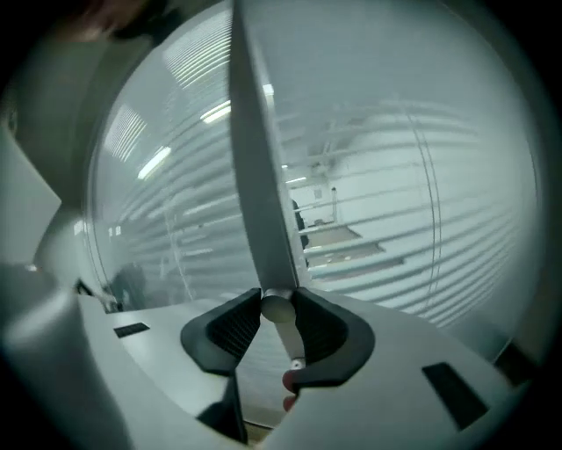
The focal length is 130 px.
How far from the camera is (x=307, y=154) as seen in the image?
4.08 inches

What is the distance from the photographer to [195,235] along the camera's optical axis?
15.1 centimetres

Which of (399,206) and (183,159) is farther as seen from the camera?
(183,159)

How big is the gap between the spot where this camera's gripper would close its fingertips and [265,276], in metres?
0.011

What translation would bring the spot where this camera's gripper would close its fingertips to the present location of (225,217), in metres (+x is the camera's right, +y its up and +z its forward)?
(-0.050, 0.059, 0.028)

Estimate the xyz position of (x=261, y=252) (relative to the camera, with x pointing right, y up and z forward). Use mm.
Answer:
(-15, -24, 104)

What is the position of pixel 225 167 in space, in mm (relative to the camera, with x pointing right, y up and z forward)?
(-57, 58, 128)

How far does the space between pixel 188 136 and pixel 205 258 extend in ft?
0.544

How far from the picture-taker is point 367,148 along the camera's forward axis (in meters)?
0.090

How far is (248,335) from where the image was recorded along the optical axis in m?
0.078

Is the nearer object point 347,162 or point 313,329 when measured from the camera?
point 313,329

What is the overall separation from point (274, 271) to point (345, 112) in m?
0.149

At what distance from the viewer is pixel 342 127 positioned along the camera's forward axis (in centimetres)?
9.2

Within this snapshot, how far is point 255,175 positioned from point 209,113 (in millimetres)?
126

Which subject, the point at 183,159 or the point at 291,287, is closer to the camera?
the point at 291,287

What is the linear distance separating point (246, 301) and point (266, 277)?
0.091 ft

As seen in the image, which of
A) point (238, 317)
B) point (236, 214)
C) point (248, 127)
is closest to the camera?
point (238, 317)

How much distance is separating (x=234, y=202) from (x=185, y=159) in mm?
101

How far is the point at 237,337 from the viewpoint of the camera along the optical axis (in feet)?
0.218

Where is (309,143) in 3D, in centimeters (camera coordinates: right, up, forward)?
(2.6, 6.7, 10.1)

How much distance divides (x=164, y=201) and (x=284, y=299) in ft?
0.696

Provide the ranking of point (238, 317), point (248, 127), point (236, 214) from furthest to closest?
point (236, 214) > point (248, 127) > point (238, 317)

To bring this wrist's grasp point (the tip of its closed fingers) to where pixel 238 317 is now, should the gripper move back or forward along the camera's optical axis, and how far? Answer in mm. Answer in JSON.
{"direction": "back", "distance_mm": 36}

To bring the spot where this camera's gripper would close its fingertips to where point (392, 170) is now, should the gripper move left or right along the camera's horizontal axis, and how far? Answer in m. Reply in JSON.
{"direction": "right", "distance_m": 0.101}

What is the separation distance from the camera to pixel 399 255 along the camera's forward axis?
0.090 metres

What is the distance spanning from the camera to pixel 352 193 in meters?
0.099

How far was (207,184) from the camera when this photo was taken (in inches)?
5.37
